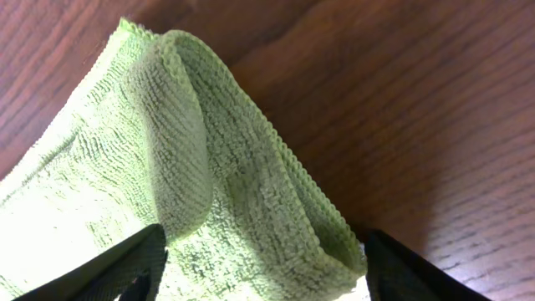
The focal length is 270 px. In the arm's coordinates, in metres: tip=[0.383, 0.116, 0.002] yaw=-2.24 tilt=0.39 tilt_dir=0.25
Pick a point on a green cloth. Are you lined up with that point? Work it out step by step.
Green cloth: at (160, 150)
Spot straight below the gripper: (264, 248)
Error right in the picture ~ -0.029 m
Error up in the picture ~ 0.035 m
Picture right, in the arm's axes = (cos(yaw), sin(yaw)) = (cos(-2.24), sin(-2.24)) = (-0.620, -0.784)
Picture up, in the arm's axes = (-sin(yaw), cos(yaw)) = (0.784, -0.620)
Move = error right * picture right + error up * picture up = -0.029 * (-0.620, -0.784) + 0.035 * (0.784, -0.620) = (0.045, 0.001) m
Target = tip + move = (0.383, 0.116) + (0.045, 0.001) = (0.428, 0.117) m
Distance to move = sqrt(0.045**2 + 0.001**2) = 0.045 m
Lined up (within 0.02 m)? 0.045 >= 0.02, so no
